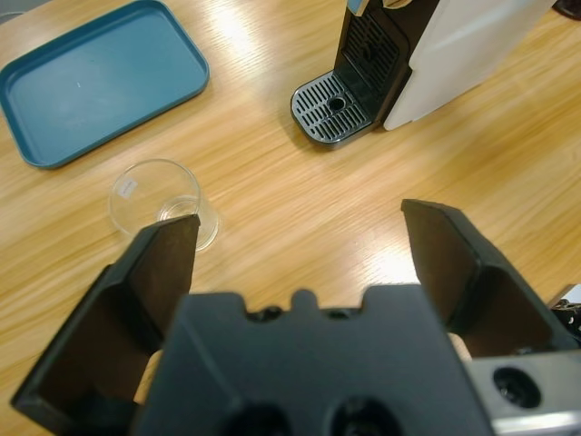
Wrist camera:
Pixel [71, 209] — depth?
0.297 meters
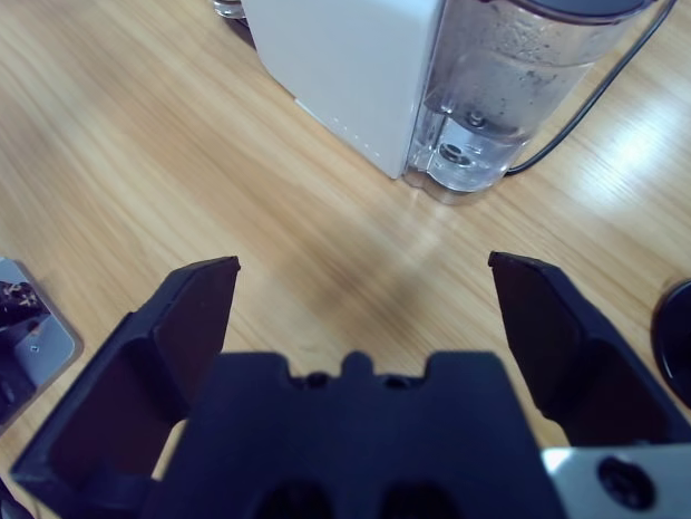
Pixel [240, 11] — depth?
0.323 meters
